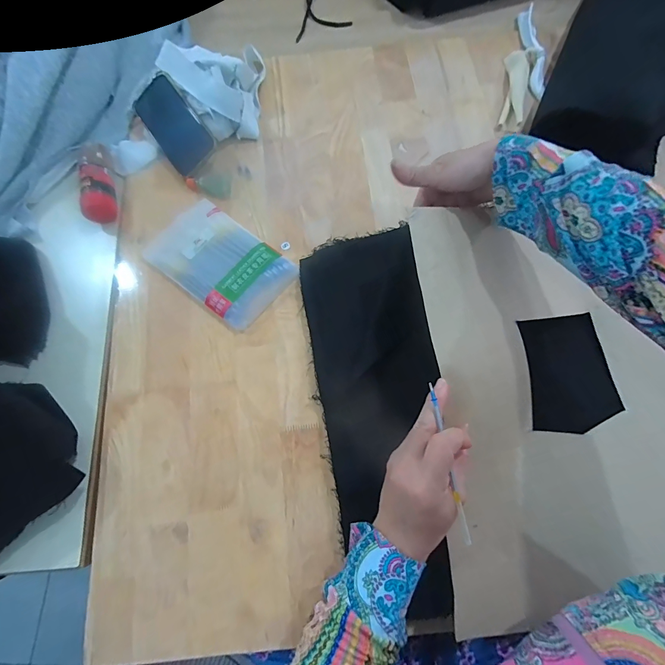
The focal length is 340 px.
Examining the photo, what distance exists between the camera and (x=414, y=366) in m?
0.352

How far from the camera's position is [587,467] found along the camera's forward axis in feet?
1.132

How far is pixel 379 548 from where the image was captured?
0.288 m

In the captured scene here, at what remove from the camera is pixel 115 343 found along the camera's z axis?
42.9 centimetres

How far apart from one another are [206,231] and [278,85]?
28.6cm

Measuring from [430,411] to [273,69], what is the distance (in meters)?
0.589

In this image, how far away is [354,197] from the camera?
18.99 inches

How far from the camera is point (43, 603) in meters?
0.983

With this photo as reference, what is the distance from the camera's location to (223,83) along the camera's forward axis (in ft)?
1.560

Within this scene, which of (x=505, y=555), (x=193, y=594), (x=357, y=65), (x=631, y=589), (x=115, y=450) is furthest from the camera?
(x=357, y=65)

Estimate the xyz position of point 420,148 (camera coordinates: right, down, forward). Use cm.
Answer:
(13.0, -27.2, 50.6)

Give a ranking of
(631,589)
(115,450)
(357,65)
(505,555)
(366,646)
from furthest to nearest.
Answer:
(357,65) > (115,450) > (505,555) > (366,646) > (631,589)

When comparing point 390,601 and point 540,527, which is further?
point 540,527

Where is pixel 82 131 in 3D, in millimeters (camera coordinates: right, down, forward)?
(-374, -302, 513)

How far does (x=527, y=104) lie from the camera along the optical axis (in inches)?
20.72

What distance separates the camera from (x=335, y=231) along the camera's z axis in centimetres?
46.3

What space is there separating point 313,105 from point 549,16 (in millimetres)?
435

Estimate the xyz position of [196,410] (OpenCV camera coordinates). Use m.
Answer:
(-0.160, 0.091, 0.402)

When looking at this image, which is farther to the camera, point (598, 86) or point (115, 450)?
point (598, 86)

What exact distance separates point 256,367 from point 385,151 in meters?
0.363

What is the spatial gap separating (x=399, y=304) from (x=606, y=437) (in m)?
0.276

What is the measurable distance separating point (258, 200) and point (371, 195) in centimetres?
16.0

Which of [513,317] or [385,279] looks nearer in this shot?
[513,317]
